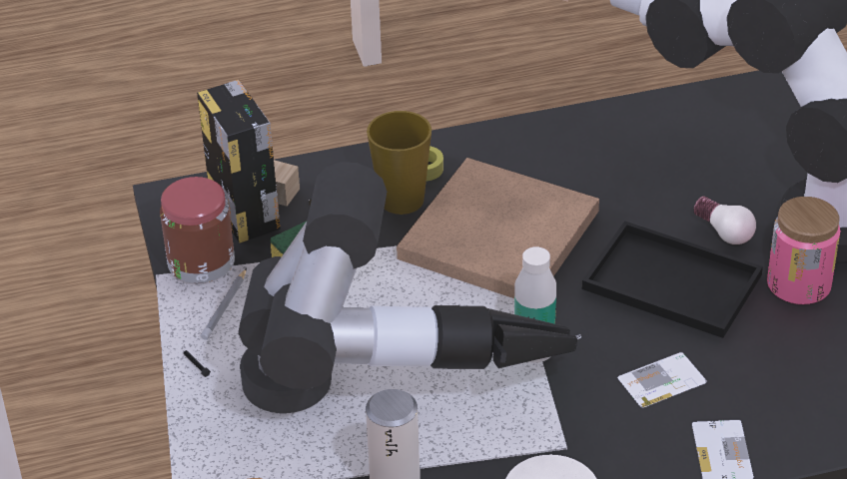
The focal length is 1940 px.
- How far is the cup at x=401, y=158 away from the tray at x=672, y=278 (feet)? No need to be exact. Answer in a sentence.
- The distance is about 1 foot.
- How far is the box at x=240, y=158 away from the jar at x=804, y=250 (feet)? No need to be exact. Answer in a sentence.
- The distance is about 2 feet.
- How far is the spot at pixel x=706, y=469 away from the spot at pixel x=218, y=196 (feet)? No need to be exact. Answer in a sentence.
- The distance is about 2 feet.
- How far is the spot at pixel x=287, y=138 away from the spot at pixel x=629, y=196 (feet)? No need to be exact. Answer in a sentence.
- The distance is about 5 feet.
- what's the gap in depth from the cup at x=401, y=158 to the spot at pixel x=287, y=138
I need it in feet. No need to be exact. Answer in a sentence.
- The gap is 5 feet.
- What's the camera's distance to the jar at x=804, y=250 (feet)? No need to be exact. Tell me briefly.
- Roughly 7 feet from the viewpoint.
